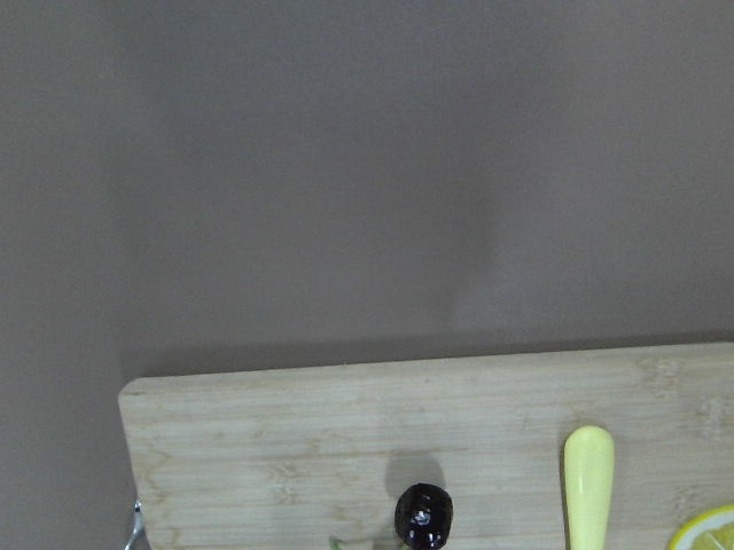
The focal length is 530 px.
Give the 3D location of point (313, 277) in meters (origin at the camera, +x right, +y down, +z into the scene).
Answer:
(-0.025, 0.002, 0.247)

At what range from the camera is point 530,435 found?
0.243m

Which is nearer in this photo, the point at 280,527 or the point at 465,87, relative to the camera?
the point at 465,87

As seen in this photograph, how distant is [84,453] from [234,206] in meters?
0.153

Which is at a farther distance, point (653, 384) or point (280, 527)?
point (280, 527)

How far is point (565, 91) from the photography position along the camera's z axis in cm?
22.4

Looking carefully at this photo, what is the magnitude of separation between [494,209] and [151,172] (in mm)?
154

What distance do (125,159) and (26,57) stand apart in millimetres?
59

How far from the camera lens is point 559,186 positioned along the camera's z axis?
23.3cm

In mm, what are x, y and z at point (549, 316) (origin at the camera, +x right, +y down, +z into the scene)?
(84, 20, 246)

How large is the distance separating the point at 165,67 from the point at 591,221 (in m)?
0.197

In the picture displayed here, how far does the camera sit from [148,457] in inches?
9.93

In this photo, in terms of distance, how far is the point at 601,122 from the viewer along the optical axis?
22.6cm

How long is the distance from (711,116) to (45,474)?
0.363 metres

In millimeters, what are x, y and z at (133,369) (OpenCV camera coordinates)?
(-115, 47, 261)

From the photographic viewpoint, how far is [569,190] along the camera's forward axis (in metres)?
0.233

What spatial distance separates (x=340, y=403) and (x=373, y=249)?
0.238ft

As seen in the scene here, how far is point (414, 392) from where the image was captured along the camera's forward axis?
0.241 metres

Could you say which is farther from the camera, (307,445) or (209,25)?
(307,445)

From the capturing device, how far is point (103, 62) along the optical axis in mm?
228

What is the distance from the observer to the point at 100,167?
0.239 m
